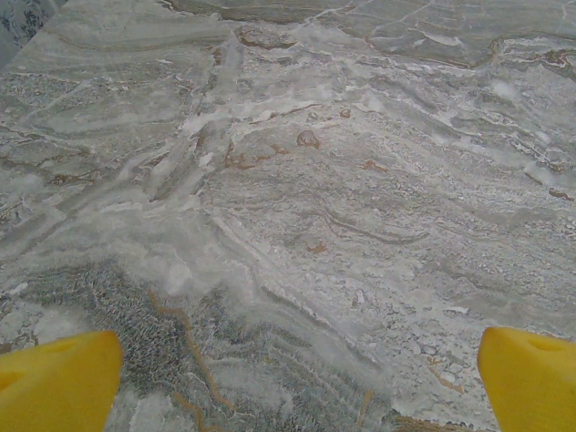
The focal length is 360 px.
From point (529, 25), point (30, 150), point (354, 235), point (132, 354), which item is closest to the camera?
point (132, 354)

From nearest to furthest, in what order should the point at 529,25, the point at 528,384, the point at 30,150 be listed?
the point at 528,384
the point at 30,150
the point at 529,25

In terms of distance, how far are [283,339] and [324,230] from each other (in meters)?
0.057

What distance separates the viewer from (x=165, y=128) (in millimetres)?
226

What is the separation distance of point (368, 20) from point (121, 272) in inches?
10.69

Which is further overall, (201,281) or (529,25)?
(529,25)

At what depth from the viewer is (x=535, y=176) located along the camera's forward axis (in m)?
0.194

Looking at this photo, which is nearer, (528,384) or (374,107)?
(528,384)

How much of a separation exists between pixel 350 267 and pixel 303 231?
29 millimetres

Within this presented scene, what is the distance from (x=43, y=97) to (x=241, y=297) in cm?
21.1

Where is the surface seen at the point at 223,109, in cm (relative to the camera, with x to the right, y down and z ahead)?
(-4.2, -7.0, 23.5)

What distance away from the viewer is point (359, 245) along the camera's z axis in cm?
17.2

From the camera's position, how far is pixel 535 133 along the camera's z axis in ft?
0.697

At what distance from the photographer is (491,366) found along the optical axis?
0.087m

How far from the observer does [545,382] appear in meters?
0.069

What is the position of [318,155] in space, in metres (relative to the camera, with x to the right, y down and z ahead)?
(0.018, -0.035, 0.208)

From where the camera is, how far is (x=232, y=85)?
250 millimetres

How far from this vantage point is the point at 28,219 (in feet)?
0.619

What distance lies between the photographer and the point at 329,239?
175 millimetres

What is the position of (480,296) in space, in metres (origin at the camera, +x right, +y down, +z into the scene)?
(0.085, 0.035, 0.155)

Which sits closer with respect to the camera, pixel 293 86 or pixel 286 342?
pixel 286 342

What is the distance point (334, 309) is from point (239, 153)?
10.7 cm

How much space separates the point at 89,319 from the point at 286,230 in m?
0.097
